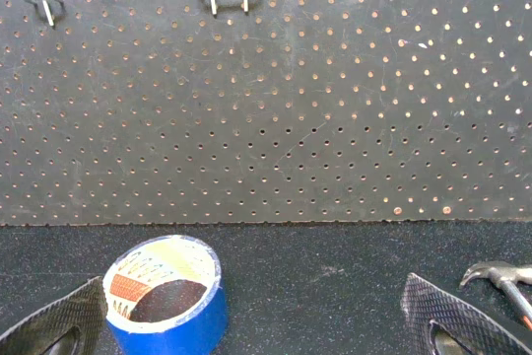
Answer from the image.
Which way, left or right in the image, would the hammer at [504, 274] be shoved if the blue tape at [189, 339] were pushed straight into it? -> right
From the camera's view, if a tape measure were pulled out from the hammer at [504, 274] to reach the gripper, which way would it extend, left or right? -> left
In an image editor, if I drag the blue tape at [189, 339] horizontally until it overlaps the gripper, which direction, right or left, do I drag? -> right
